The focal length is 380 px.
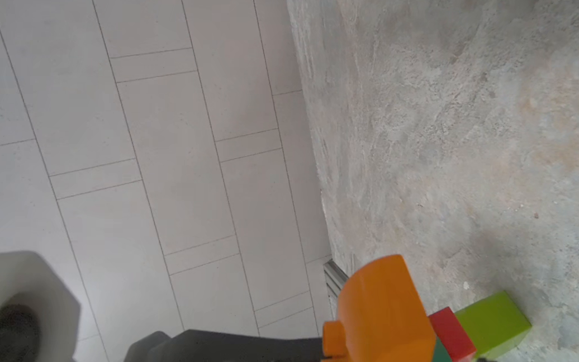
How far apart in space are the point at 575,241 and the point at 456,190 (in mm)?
113

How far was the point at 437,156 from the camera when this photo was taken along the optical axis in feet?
1.068

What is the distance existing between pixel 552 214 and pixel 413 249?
0.213 m

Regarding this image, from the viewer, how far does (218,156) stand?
0.765 meters

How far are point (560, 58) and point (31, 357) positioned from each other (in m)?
0.252

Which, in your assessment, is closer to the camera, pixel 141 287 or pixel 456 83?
pixel 456 83

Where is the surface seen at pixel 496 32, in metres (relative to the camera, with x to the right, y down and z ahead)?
(0.137, -0.091, 0.223)

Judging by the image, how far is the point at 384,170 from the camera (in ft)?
1.455

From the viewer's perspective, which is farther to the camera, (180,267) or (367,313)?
(180,267)

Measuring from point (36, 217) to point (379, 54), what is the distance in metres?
0.638

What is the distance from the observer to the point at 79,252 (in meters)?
0.749

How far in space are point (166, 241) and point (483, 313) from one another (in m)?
0.629

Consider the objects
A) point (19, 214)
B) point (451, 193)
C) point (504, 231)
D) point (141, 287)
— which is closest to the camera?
point (504, 231)

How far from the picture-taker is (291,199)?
81.1 centimetres

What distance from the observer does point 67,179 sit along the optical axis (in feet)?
2.370

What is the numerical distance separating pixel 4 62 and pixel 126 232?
1.021 feet

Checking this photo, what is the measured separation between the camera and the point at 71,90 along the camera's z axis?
69.4 centimetres

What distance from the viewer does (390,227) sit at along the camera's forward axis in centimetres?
46.6

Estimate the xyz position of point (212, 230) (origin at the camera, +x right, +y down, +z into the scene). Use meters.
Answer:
(-0.143, 0.091, 0.793)

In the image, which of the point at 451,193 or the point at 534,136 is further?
the point at 451,193

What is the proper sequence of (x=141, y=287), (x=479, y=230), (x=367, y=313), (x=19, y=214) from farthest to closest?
(x=141, y=287) → (x=19, y=214) → (x=479, y=230) → (x=367, y=313)

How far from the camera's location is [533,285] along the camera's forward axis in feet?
0.811

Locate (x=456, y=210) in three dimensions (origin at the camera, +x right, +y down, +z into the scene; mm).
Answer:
(151, 25, 317)
